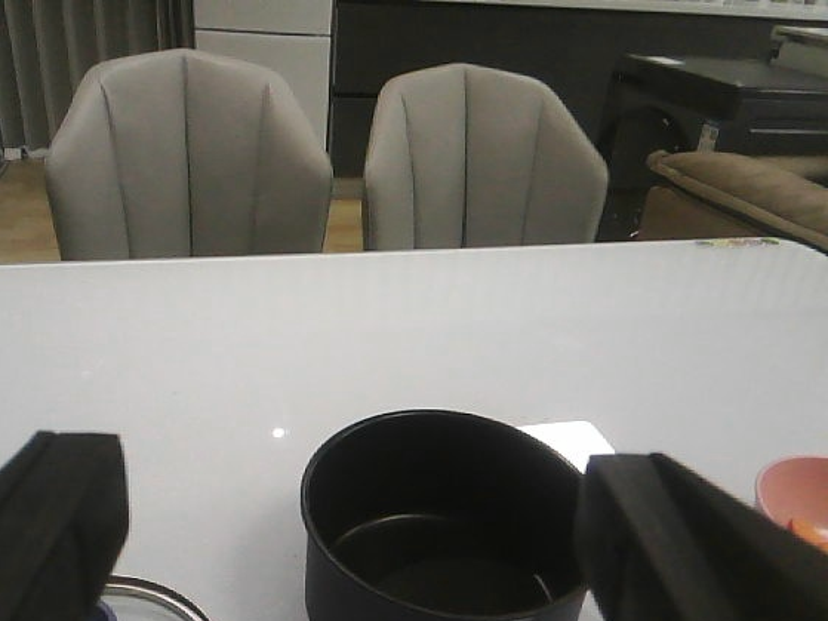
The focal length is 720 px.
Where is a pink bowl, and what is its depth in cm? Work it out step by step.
Position in the image: (790, 485)
Endpoints: (791, 458), (791, 517)
Size in pixels = 517 - 458 = 59 px
Physical size ≈ 4.2 cm
Depth = focal length × physical size / size in pixels = 720 × 4.2 / 59 = 51.3 cm
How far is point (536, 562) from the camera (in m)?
0.464
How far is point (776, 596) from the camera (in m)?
0.074
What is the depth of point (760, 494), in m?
0.482
